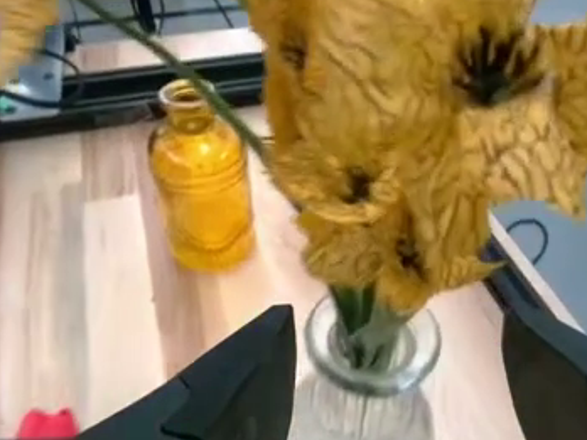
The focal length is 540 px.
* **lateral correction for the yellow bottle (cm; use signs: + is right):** -11
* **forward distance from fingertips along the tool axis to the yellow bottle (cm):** 24
